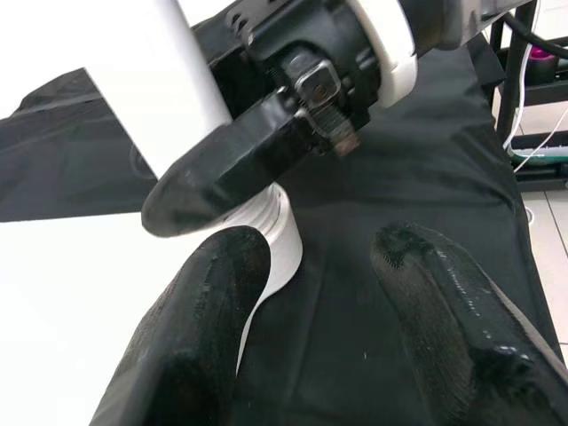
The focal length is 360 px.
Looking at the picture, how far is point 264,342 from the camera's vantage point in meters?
0.191

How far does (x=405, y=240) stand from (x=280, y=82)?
0.063 metres

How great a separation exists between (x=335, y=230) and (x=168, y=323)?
176 millimetres

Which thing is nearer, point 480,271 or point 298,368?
point 480,271

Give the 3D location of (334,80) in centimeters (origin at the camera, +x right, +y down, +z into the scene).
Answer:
(1.4, -4.0, 10.9)

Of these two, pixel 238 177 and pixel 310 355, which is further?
pixel 310 355

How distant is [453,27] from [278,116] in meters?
0.068

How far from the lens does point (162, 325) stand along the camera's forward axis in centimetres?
6.1

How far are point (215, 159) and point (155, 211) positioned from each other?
31 mm

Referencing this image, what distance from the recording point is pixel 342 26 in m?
0.108

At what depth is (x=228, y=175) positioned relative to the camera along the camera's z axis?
0.358 feet

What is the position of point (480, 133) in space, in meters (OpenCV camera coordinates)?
(0.132, -0.055, 0.246)

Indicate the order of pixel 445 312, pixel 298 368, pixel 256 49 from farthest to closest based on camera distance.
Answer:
1. pixel 298 368
2. pixel 256 49
3. pixel 445 312

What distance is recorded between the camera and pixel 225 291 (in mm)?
71

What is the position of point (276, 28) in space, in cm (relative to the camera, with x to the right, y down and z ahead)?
(-0.4, -5.5, 10.7)

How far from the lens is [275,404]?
16.7 centimetres

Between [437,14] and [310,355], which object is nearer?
[437,14]

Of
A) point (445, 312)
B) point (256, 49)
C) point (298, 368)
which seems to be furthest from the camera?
point (298, 368)

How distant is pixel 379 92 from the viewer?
0.121m

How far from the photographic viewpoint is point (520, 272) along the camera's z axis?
6.99 inches

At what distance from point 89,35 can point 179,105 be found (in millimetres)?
30

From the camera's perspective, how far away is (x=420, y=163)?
245 millimetres

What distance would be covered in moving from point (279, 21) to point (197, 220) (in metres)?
0.067
